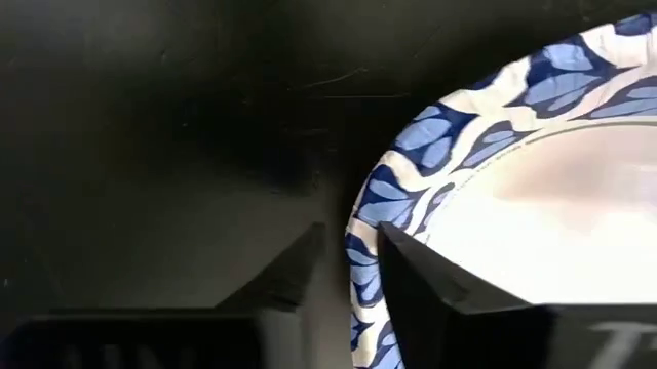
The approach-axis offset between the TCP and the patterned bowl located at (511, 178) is 2.1 centimetres.
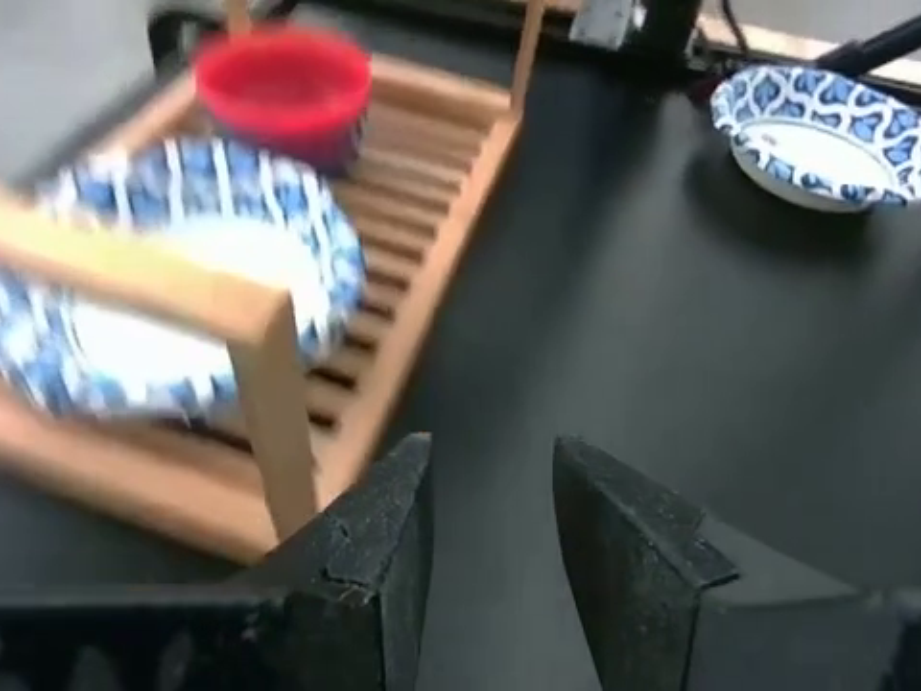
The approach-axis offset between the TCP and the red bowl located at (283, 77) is 40.6 centimetres.
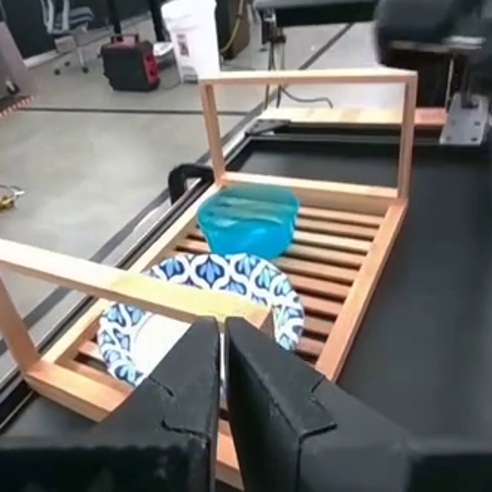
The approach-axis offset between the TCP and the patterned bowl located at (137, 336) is 30.5 centimetres.
